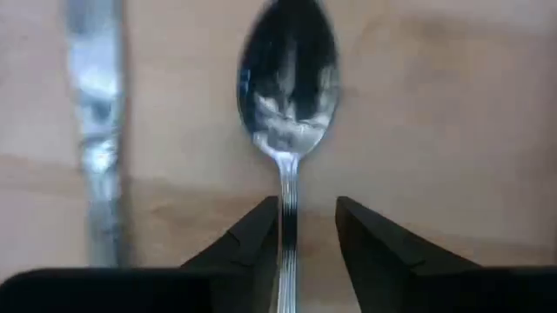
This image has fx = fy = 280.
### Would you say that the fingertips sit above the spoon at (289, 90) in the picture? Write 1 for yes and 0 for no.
0

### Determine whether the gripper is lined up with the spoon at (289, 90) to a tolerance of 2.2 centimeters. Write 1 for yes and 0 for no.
0

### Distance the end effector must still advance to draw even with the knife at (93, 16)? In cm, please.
3 centimeters

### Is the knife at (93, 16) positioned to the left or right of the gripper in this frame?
left

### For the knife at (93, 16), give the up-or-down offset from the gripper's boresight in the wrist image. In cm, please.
up 7 centimeters

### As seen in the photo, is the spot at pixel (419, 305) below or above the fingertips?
below

